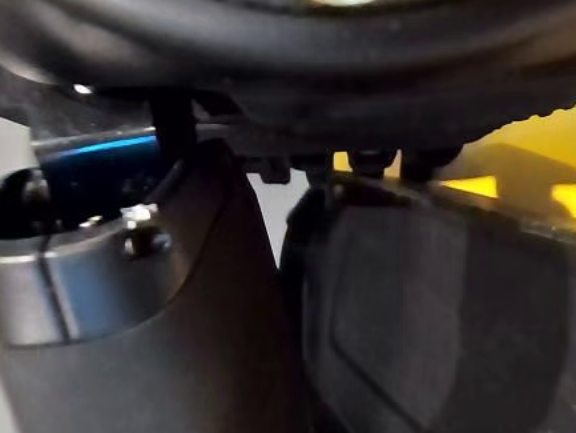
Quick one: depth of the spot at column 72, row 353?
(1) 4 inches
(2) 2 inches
2
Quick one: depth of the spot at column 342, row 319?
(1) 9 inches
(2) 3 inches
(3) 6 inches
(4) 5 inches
3
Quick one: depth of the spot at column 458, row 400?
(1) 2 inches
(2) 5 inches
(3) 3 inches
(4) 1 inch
2
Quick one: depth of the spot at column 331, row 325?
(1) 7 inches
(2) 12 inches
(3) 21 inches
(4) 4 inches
1
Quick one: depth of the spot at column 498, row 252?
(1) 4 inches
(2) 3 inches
1
